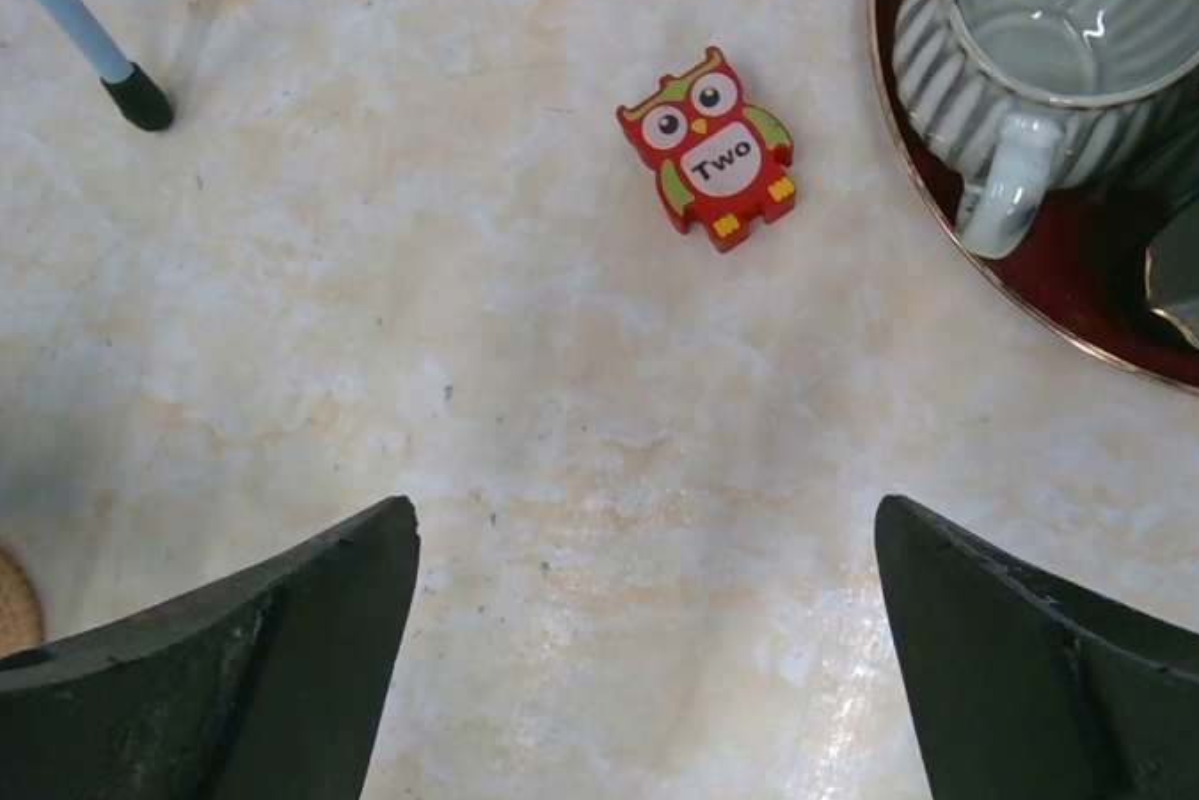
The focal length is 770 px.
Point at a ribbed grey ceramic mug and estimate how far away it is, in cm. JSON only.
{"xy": [1056, 66], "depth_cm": 29.5}
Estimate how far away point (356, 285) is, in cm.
33.4
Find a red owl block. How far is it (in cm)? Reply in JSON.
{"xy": [711, 141], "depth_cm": 29.9}
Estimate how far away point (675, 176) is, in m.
0.300
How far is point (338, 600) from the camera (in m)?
0.109
